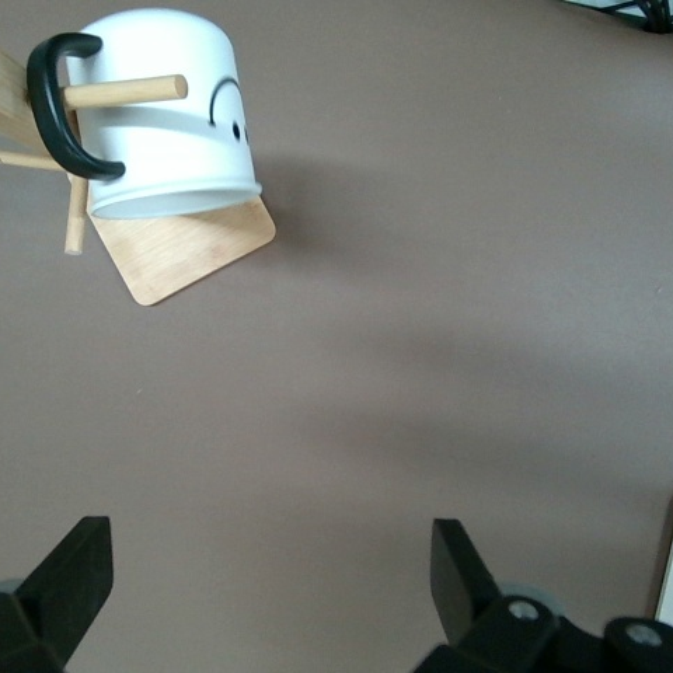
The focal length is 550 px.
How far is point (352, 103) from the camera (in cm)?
53.7
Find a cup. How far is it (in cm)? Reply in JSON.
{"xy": [175, 157], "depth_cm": 26.6}
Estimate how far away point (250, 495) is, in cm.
58.0
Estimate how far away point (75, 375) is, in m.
0.571
